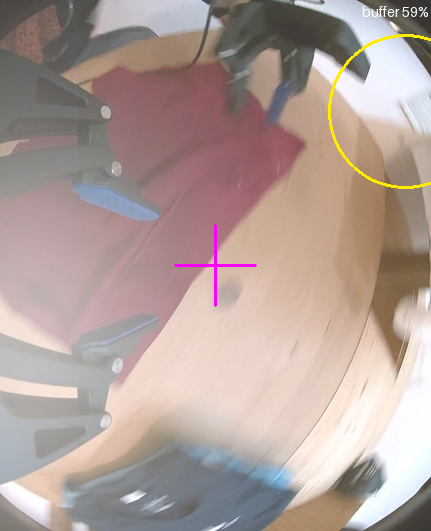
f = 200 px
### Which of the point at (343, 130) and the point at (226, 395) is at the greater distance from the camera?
the point at (343, 130)

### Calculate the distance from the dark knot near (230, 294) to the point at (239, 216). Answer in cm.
roughly 8 centimetres

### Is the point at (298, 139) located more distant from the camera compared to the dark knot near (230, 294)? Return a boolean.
true

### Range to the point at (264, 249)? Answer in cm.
roughly 23 centimetres

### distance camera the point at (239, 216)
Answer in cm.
roughly 22 centimetres

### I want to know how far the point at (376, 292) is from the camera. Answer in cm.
roughly 36 centimetres

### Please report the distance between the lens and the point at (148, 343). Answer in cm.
roughly 18 centimetres

